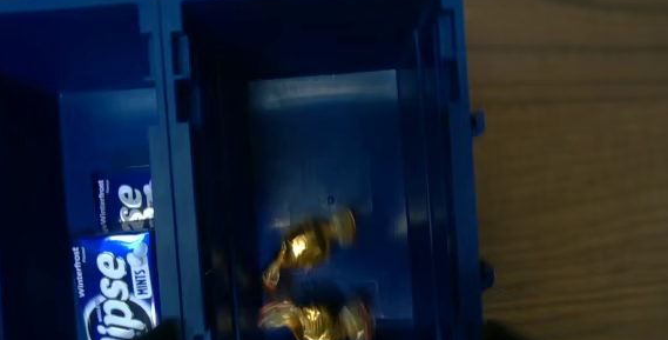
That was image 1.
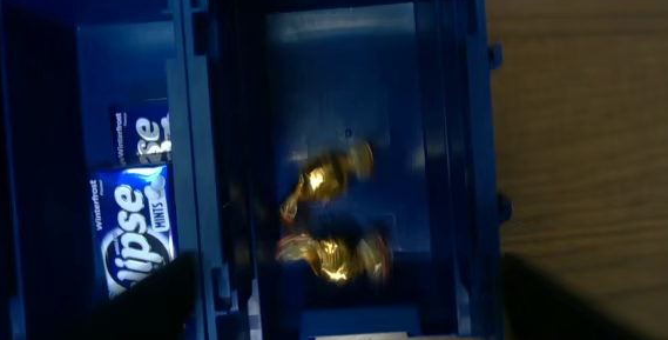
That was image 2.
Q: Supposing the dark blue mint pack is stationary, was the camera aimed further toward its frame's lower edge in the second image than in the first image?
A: Yes
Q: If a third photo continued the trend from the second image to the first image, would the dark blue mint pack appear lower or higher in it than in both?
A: Lower
